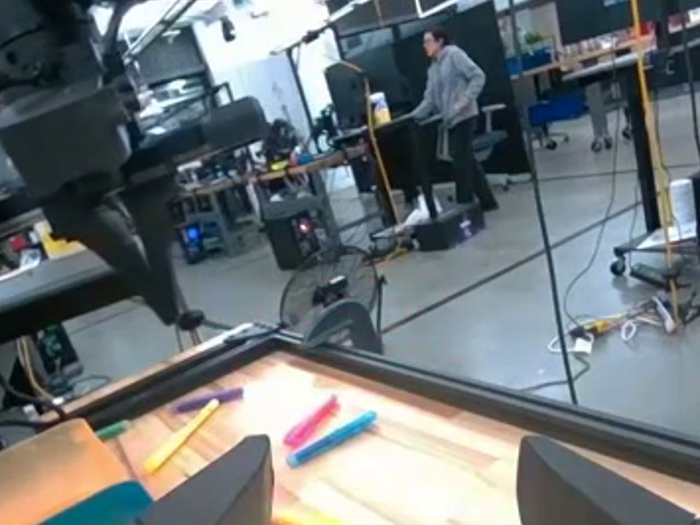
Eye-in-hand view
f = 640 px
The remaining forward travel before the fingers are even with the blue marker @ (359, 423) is 40 centimeters.
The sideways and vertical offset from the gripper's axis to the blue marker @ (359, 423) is 1 centimeter to the right and 19 centimeters down.
